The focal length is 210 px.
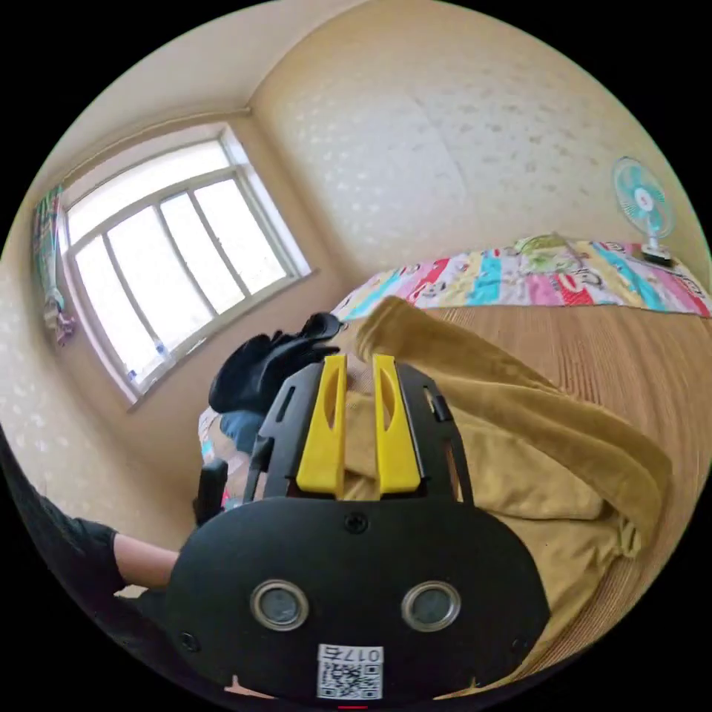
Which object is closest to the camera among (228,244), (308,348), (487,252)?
(308,348)

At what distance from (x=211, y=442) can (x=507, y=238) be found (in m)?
2.05

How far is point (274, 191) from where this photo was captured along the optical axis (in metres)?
1.56

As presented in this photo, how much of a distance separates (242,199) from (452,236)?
2043 mm

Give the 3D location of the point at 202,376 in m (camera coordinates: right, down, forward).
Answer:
(-1.239, 0.111, 1.436)

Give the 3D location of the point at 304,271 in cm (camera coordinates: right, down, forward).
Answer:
(-50.2, -91.9, 194.1)

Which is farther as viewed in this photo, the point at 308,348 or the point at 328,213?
the point at 328,213

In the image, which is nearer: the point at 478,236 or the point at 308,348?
the point at 308,348

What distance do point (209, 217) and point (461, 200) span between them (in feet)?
7.07

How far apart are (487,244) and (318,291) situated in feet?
5.08

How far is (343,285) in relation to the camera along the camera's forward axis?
2.15 meters

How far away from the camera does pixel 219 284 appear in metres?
1.57

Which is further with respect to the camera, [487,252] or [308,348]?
[487,252]

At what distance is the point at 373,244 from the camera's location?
66.78 inches

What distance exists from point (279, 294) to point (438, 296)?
1.42m

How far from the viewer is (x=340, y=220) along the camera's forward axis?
169.8 centimetres

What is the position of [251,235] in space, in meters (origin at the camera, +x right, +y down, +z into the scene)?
(-1.017, -1.258, 1.691)

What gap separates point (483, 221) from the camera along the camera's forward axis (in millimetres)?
1053

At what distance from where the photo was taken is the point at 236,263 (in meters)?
1.65

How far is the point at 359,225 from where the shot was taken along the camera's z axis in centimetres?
163.7

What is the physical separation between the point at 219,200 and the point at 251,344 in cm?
196.5

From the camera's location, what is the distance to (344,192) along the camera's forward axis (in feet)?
4.80

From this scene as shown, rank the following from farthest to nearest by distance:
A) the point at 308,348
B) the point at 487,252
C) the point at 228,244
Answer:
the point at 228,244, the point at 487,252, the point at 308,348
